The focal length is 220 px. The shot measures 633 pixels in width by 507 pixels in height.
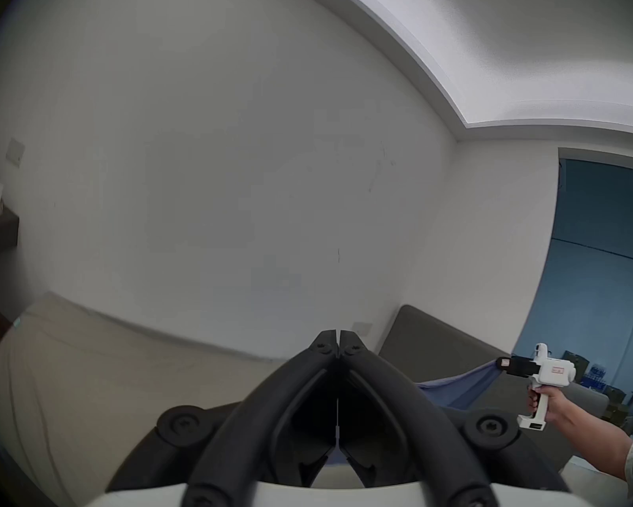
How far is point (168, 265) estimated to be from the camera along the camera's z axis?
78.6cm

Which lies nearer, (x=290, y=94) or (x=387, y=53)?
(x=290, y=94)

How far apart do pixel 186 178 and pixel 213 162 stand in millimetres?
119

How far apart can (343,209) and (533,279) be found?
1115 millimetres

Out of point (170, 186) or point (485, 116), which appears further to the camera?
point (485, 116)

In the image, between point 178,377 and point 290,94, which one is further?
point 290,94

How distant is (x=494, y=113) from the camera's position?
1.011 m

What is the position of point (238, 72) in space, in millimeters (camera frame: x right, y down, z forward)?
(-347, -729, 688)

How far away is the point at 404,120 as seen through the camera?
1125 millimetres

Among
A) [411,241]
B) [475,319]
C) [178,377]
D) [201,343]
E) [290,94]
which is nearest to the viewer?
[178,377]

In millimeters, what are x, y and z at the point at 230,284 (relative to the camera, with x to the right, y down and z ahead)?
(-369, 138, 926)

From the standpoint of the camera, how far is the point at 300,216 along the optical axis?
99.2 centimetres

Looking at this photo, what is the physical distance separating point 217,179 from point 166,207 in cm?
22.8

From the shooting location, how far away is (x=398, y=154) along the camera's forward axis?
1.165 meters

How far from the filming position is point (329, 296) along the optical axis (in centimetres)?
118.0

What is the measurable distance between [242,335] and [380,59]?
1.685 meters

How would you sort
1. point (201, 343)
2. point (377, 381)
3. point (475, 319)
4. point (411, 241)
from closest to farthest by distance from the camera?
point (377, 381) → point (201, 343) → point (475, 319) → point (411, 241)

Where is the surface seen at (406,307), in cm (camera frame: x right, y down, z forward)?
(59.8, 36.9, 140.3)

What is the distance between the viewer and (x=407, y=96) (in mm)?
1096

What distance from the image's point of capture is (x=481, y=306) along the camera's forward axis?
3.393ft

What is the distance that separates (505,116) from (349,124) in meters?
1.162

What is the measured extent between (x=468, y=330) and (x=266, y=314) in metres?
1.117

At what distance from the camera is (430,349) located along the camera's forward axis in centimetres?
114.5
